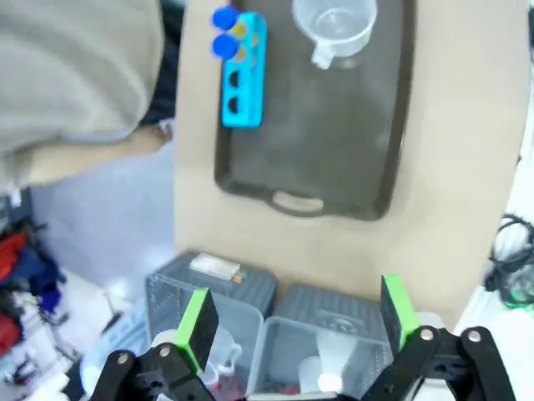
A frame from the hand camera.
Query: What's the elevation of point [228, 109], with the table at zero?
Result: Around 6.1 cm
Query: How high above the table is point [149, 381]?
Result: Around 42.9 cm
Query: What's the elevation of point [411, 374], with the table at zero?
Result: Around 41.6 cm
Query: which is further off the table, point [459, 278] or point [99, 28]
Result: Point [99, 28]
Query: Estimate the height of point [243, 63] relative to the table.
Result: Around 6.4 cm
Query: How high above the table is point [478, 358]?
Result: Around 40.9 cm
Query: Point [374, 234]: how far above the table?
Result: Around 0.0 cm
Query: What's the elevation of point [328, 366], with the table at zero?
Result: Around 11.5 cm
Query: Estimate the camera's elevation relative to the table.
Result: Around 47.9 cm
